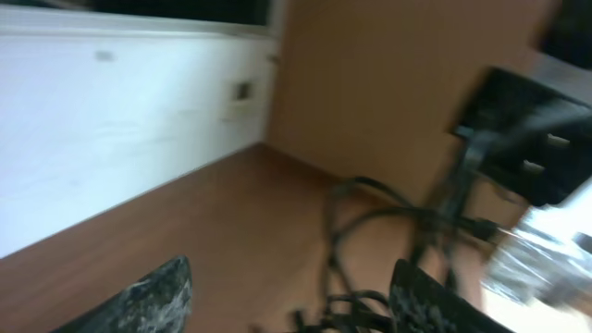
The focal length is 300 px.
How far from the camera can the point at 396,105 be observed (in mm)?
884

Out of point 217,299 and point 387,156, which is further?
point 387,156

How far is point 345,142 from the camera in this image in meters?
0.996

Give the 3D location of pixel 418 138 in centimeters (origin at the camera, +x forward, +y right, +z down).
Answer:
(88.2, 35.9, -8.5)

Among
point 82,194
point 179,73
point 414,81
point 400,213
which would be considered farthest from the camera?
point 400,213

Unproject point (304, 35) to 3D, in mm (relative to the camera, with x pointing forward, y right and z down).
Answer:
(949, 26, -417)

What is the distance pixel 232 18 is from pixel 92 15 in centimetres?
41.2

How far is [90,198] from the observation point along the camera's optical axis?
2.010ft

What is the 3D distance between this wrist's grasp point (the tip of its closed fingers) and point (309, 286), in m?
0.555

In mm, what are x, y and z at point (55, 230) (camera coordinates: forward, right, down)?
(575, -467, 123)

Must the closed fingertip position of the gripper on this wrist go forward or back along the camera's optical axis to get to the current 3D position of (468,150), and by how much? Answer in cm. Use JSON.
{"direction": "forward", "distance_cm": 8.2}

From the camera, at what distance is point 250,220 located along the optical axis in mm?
743

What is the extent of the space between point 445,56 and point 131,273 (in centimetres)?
88.0

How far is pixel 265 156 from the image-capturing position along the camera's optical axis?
1.045 meters

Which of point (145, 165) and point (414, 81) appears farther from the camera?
point (414, 81)

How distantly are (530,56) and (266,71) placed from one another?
0.715 meters

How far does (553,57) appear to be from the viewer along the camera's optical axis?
19.5cm

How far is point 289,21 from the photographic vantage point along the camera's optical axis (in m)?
0.957

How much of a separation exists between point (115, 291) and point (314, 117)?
2.421 ft

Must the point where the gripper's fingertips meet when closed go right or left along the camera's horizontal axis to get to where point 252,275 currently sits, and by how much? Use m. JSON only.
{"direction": "left", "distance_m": 0.088}

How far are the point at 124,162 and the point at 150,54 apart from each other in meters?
0.237

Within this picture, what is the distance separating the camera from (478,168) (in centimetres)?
18.9

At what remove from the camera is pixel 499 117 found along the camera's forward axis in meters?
0.198

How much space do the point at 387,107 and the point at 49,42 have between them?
30.95 inches

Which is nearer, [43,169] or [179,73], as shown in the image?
[43,169]

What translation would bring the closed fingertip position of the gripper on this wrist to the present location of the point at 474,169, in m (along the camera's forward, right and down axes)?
(0.087, 0.110, -0.032)

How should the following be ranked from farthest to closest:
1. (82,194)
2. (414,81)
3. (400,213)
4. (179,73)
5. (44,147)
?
(400,213) → (414,81) → (179,73) → (82,194) → (44,147)
